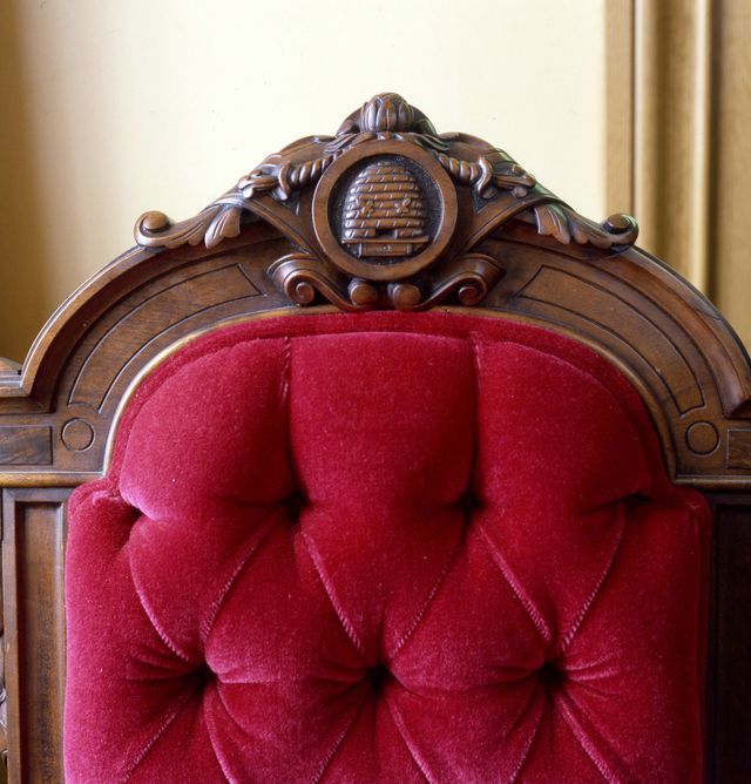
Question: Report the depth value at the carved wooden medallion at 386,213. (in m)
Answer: ~0.751 metres

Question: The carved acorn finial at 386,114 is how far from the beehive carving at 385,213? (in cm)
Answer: ~7.5 centimetres

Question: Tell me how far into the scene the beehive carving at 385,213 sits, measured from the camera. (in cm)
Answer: ~75.1 centimetres

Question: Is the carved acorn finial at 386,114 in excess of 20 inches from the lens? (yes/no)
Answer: Yes

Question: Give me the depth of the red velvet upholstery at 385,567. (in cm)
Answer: ~72.3 centimetres

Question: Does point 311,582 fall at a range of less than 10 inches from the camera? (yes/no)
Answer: No

